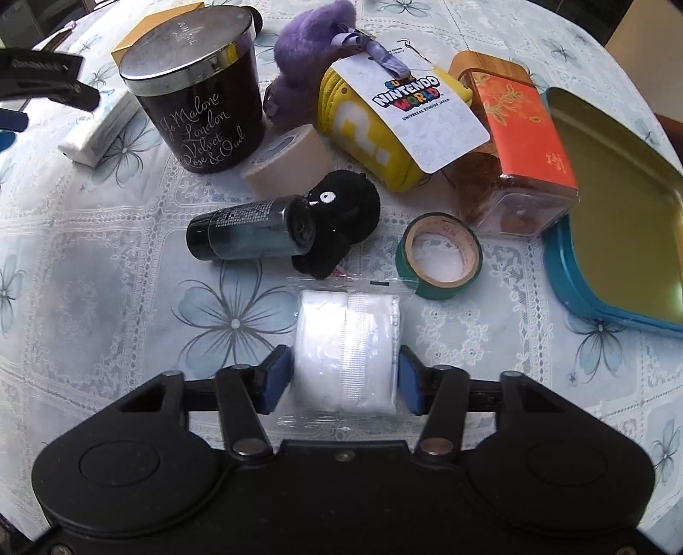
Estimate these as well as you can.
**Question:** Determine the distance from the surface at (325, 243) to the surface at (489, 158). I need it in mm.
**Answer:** About 100 millimeters.

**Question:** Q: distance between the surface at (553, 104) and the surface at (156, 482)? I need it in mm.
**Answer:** About 362 millimeters.

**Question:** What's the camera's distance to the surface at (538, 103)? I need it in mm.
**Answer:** About 159 millimeters.

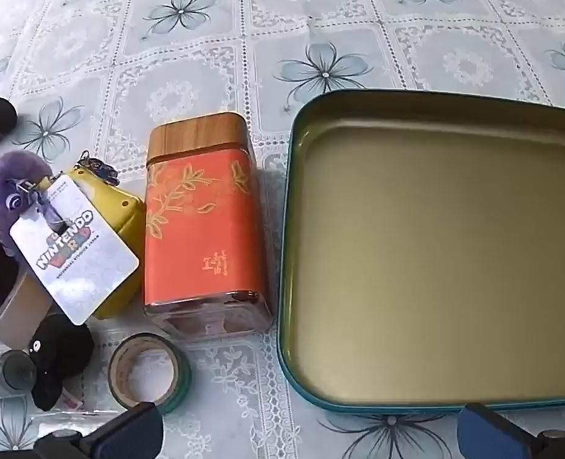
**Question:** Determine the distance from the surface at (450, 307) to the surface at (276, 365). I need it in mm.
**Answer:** About 113 millimeters.

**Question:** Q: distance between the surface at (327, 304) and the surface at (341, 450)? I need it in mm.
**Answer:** About 89 millimeters.

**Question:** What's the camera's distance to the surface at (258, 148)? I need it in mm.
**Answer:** About 340 millimeters.

